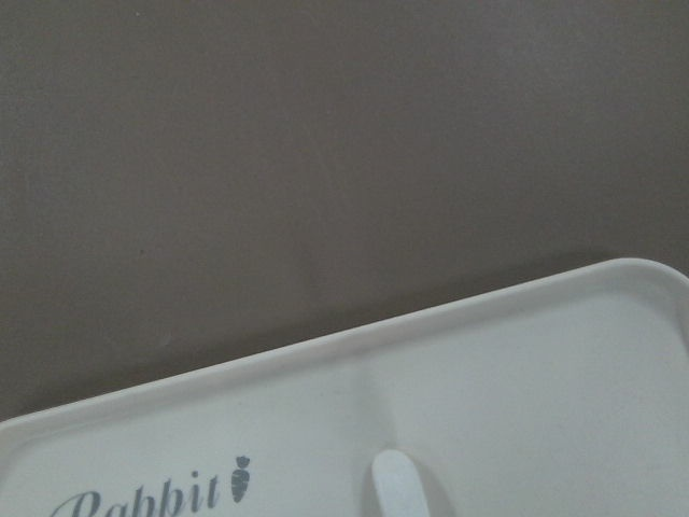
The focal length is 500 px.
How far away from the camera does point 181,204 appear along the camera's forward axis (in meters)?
0.217

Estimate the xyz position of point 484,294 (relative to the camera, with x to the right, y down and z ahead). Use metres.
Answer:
(0.055, 0.013, 0.197)

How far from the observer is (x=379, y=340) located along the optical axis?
0.200 metres

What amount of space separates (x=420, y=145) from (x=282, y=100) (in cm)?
6.4

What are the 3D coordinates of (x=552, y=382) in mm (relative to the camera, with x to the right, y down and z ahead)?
(83, 48, 198)

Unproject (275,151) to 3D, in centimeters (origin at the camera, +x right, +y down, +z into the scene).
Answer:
(-3.0, -4.8, 21.9)

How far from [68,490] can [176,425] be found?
0.049 m

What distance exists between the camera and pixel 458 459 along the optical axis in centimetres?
19.4

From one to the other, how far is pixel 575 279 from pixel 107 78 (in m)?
0.221

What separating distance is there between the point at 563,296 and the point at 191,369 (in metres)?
0.155

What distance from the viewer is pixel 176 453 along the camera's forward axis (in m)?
0.198

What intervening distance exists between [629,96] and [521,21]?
0.058 m

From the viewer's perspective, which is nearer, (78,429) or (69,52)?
(78,429)

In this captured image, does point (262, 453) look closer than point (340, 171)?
Yes

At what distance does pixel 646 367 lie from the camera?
19.8 cm

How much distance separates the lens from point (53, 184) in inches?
8.66

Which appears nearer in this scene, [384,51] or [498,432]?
[498,432]

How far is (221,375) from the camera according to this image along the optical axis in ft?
0.650

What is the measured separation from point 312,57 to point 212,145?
60mm

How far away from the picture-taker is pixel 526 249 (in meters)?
0.209

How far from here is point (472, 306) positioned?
0.198 m
